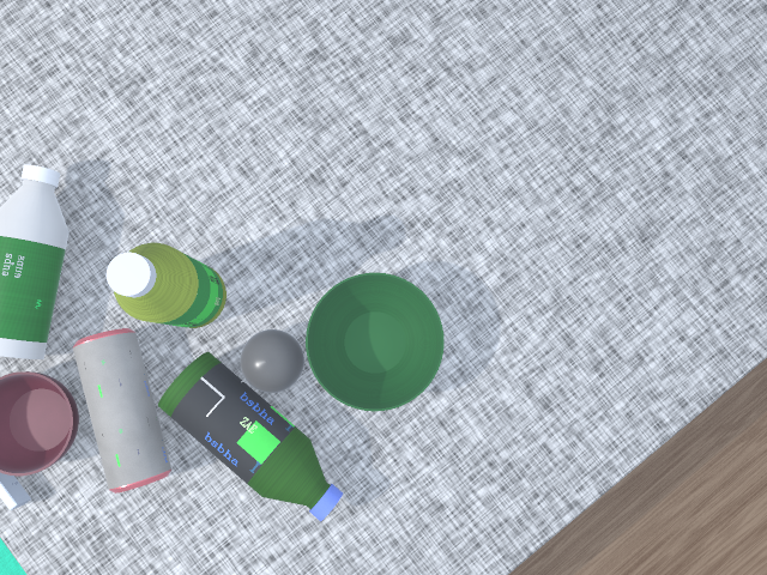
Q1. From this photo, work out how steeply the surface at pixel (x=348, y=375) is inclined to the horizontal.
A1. about 53°

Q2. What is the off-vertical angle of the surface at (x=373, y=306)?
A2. about 40°

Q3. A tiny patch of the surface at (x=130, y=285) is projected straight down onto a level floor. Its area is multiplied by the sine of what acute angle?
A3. about 90°

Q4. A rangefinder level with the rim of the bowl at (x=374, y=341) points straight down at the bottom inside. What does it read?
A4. about 2 in

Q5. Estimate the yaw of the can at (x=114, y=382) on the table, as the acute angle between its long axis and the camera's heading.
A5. about 21°

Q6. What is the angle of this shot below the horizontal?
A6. about 84°

